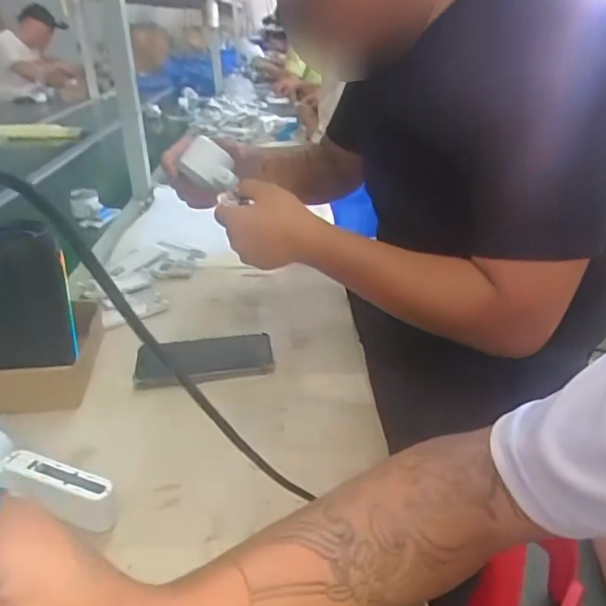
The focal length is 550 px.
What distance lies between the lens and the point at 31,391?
58.8 centimetres

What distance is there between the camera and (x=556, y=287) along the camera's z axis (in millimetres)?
534

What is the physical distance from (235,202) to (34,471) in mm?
357

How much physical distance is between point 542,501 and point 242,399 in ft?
1.106

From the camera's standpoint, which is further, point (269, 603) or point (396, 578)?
point (396, 578)

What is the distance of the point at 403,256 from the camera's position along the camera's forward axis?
1.891 ft

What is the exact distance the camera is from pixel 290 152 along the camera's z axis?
0.849 m

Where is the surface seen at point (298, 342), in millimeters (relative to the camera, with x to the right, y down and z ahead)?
(-6, 52, 727)

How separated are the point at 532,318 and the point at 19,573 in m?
0.488

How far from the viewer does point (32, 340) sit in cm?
61.3

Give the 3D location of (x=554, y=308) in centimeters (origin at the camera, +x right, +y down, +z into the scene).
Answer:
(24.8, 0.6, 54.3)

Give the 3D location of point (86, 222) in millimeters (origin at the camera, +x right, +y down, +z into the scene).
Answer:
(-448, -167, 1145)

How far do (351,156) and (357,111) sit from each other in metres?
0.099

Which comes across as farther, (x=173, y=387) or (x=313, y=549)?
(x=173, y=387)

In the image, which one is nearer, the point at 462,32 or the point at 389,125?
the point at 462,32

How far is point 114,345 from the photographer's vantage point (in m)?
0.715

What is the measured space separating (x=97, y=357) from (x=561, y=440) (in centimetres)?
53.8

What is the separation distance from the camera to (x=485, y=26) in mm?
636

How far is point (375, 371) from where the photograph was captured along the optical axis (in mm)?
732

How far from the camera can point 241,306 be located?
0.779 metres

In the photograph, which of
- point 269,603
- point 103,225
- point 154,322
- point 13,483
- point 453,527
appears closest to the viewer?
point 269,603

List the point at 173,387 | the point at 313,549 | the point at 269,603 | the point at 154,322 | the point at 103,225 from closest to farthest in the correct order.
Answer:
the point at 269,603
the point at 313,549
the point at 173,387
the point at 154,322
the point at 103,225

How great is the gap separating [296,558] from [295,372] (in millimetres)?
368
